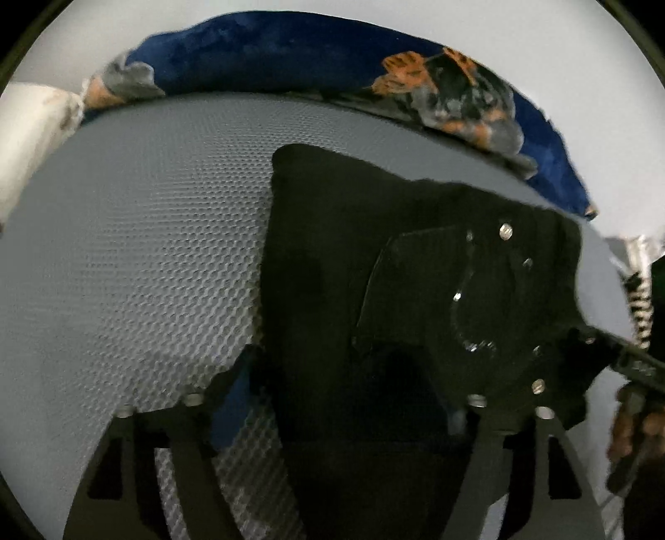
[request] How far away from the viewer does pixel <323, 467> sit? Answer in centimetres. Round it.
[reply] About 8 cm
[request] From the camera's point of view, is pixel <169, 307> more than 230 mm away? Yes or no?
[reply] No
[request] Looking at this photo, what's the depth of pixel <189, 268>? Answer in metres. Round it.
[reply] About 0.13 m
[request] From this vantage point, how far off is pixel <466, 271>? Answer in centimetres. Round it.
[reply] About 13 cm
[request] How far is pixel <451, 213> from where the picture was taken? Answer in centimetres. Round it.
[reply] About 14 cm
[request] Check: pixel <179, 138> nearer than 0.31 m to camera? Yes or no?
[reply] Yes
